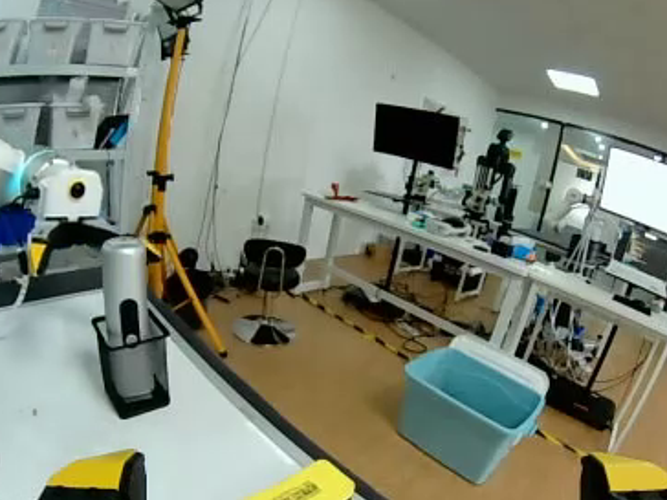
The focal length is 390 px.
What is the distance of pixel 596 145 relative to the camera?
452.2 centimetres

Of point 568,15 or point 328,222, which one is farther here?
point 328,222

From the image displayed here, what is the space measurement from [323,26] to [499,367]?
114.97 inches

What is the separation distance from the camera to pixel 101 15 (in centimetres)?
159.0

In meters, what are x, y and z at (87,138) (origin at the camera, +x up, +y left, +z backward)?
(0.586, 1.228, -1.589)

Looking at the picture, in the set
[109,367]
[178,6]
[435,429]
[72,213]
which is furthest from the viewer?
[178,6]

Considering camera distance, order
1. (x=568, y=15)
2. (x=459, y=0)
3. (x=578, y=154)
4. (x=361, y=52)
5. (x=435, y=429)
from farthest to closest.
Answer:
(x=578, y=154), (x=361, y=52), (x=459, y=0), (x=568, y=15), (x=435, y=429)

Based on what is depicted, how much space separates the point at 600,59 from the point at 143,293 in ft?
13.614

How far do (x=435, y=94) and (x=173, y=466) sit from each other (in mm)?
4687

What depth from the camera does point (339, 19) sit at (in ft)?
9.855

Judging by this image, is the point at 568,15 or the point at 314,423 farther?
the point at 568,15

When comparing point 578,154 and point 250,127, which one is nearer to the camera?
point 250,127

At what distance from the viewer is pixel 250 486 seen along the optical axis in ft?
1.045

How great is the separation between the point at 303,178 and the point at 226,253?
933 millimetres

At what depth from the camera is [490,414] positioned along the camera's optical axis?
1.476m

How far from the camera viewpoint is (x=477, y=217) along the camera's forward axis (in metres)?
3.178

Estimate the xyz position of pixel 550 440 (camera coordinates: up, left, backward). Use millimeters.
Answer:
(-920, -1065, -1512)

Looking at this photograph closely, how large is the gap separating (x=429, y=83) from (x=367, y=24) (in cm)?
124.0

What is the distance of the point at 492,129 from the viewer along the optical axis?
18.330ft

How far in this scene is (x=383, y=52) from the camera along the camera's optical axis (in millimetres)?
3503

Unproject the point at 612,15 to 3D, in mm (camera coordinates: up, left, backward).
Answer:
(1852, -1999, -1919)

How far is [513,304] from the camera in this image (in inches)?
66.78

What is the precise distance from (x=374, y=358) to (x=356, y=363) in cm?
14.5
